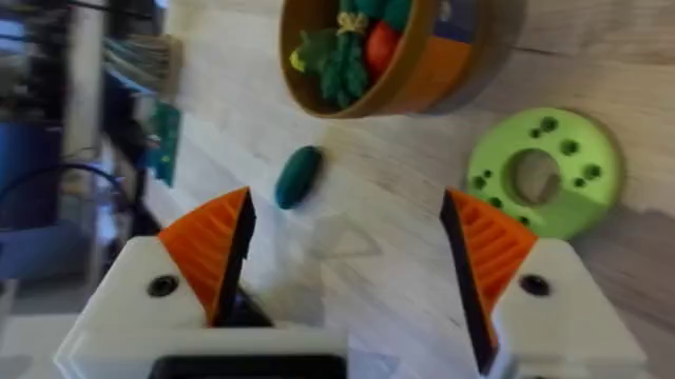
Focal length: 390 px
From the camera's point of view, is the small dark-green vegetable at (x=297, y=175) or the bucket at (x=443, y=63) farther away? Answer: The small dark-green vegetable sits farther back.
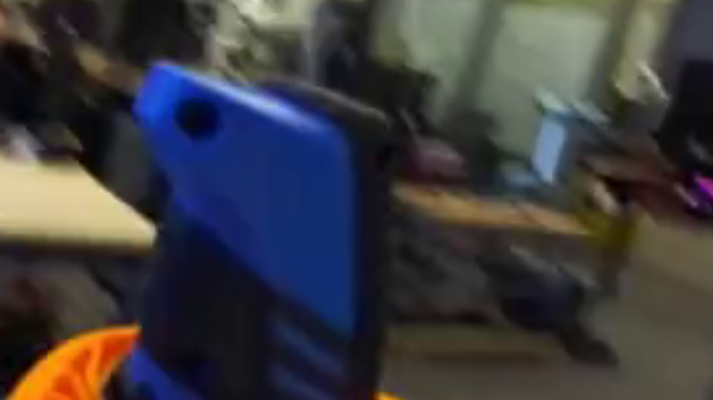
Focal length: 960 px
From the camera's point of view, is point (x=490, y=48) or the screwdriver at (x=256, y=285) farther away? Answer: Point (x=490, y=48) sits farther back.
